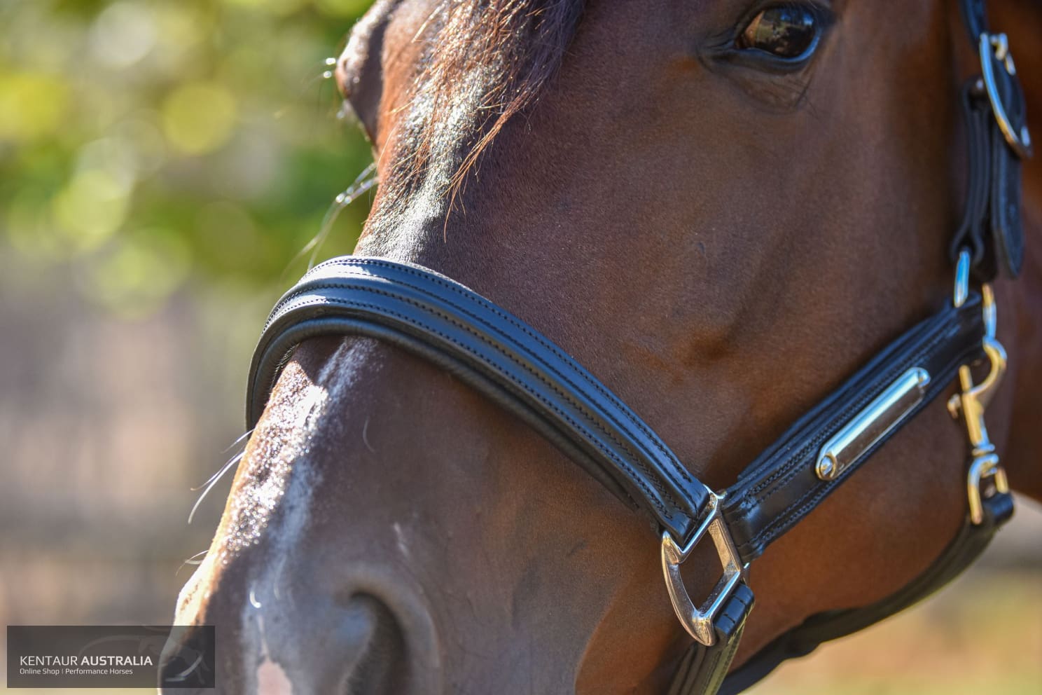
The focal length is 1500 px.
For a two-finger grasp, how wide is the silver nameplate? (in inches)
0.5

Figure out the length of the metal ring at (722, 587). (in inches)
2.1

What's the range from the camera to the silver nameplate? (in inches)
23.2

